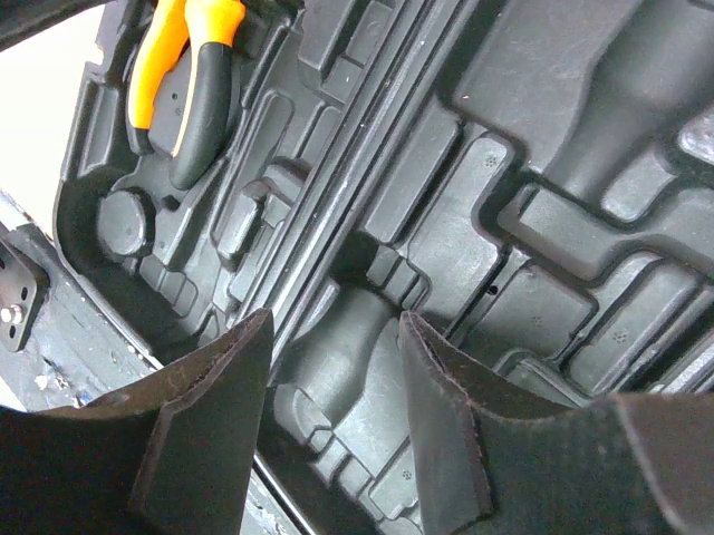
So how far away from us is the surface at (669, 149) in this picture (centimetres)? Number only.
12.1

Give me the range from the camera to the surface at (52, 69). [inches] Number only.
10.8

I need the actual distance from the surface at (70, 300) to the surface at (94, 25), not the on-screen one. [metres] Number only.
0.169

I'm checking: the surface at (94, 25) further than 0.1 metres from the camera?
Yes.

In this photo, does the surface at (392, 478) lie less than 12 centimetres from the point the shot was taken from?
No.

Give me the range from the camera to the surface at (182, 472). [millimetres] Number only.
71

